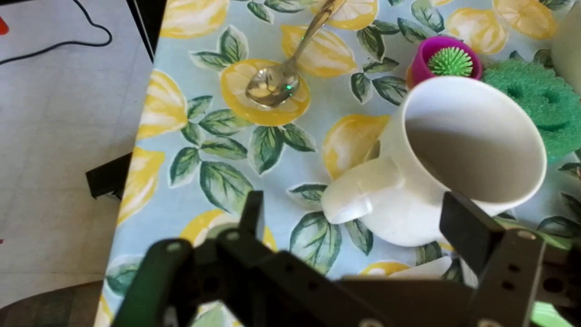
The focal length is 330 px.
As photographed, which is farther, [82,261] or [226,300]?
[82,261]

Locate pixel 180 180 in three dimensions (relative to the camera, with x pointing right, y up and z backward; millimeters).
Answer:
(-82, -12, -247)

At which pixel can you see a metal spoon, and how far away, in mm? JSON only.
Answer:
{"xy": [274, 84], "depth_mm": 274}

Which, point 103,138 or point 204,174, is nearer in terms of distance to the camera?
point 204,174

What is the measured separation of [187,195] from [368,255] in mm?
139

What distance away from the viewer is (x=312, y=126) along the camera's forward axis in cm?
28.5

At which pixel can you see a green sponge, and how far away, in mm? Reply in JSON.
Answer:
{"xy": [540, 95], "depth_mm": 287}

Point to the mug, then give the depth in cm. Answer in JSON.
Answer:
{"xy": [399, 218], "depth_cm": 20.9}

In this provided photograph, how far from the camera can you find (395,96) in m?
0.313

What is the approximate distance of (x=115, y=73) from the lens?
1.137m

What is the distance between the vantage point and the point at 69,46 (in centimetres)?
115.9

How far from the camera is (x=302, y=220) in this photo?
0.808 feet

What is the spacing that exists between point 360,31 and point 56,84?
44.63 inches

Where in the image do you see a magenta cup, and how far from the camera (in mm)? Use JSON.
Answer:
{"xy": [421, 63], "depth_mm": 292}

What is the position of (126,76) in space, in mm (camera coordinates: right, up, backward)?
(-563, 301, -1137)

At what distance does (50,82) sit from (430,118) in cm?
126.4

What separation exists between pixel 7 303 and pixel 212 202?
3.047 ft

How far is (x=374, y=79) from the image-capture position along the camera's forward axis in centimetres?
31.8

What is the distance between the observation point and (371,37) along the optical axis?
1.128 feet

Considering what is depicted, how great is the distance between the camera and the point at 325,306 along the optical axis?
0.076 m

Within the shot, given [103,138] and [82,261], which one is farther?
[103,138]
